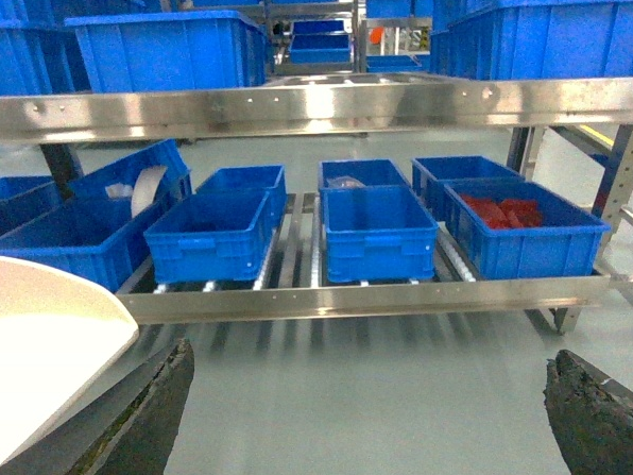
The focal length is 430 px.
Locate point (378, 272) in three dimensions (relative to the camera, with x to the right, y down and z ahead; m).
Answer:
(0.183, 0.103, 1.235)

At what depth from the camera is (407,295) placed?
1187 mm

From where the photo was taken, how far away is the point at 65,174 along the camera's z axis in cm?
180.4

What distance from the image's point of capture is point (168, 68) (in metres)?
0.934

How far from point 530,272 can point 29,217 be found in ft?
6.040

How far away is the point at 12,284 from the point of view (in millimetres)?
300

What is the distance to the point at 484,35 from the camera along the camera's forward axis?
0.953 meters

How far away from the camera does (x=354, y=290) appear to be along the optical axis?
1.174m

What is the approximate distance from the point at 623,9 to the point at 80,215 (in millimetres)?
1709

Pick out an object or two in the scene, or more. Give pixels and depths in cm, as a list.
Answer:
- steel roller shelf [407, 294]: 118.6 cm

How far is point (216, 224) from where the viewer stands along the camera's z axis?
64.82 inches

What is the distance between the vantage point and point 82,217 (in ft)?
5.191

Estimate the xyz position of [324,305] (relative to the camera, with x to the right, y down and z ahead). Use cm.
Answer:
(2.4, 19.3, 119.6)

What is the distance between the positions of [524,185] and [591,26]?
2.345 ft

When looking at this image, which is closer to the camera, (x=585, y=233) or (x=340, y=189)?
(x=585, y=233)

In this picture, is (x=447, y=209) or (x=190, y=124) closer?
(x=190, y=124)

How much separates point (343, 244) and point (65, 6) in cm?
92.3

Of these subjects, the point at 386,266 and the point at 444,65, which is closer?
the point at 386,266
